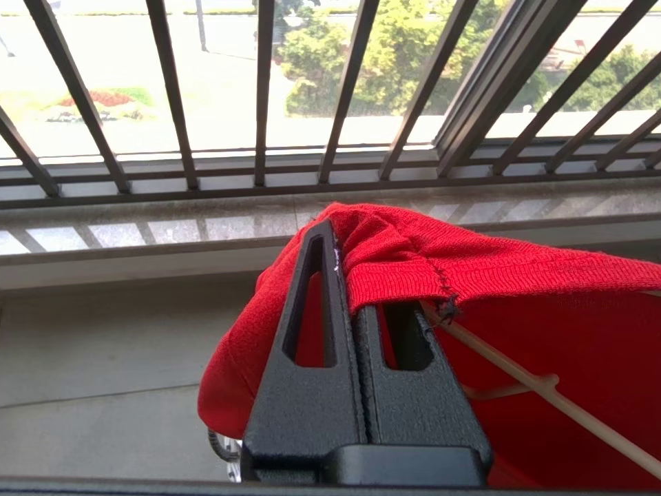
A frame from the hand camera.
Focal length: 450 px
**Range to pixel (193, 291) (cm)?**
Around 113.9 cm.

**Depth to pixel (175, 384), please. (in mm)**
Around 1046 mm.

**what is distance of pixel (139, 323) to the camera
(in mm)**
Around 1088 mm.

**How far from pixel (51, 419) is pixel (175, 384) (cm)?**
Around 28.5 cm.

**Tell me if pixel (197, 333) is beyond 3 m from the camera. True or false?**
False.

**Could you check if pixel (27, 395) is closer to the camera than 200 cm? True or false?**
True.

